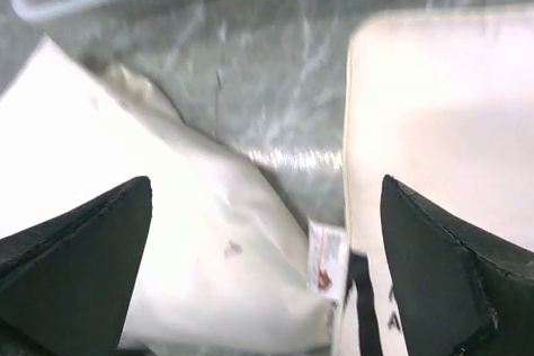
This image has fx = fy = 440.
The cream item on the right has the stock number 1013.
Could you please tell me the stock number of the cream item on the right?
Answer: Stock number 1013
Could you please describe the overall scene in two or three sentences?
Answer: Two dark gripper fingers reach in from the lower corners over a grey, marbled-looking surface. A pale, soft-looking item lies on the left and a cream item with a rounded corner lies on the right. Between them, near the bottom, are a small white piece with a reddish picture and a black strip.
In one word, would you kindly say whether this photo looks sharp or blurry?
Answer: Blurry
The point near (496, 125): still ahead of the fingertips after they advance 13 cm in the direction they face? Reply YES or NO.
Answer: NO
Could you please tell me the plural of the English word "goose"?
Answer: The plural is "geese".
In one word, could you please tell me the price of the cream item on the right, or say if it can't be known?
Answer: Unknown
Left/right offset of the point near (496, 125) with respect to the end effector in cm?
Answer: 13 cm right
